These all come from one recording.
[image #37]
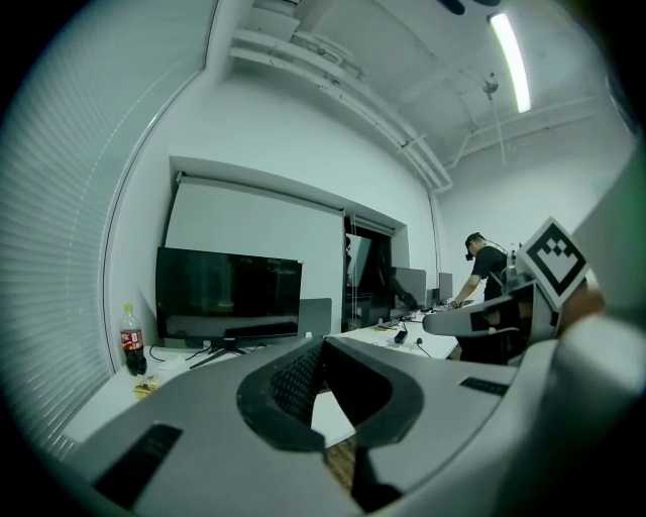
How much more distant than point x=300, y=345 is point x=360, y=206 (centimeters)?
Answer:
123.8
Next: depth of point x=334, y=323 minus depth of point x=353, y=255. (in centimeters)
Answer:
-38.2
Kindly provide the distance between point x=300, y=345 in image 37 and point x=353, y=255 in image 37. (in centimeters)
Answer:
151.7
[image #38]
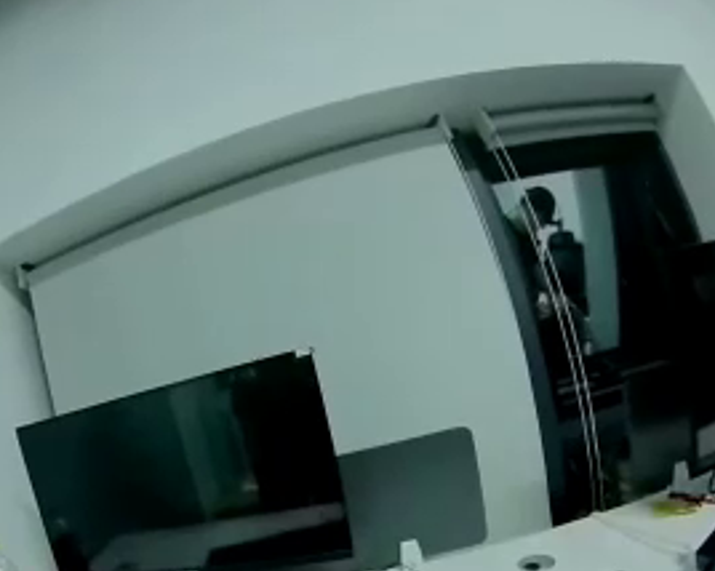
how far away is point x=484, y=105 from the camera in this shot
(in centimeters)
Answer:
125.4
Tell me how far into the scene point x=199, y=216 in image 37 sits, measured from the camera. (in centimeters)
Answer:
78.8
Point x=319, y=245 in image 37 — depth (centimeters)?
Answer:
120.1
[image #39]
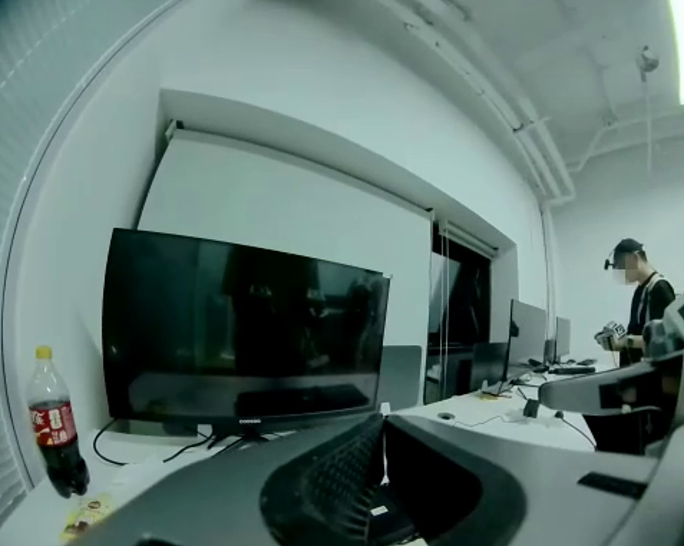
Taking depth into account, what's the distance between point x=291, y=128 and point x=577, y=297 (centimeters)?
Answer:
301.0
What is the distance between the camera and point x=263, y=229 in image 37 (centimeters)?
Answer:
99.7
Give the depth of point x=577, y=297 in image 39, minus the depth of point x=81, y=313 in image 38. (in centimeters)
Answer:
56.8
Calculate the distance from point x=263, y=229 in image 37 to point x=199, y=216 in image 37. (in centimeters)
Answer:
43.1
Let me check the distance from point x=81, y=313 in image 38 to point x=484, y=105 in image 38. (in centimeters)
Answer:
129.7
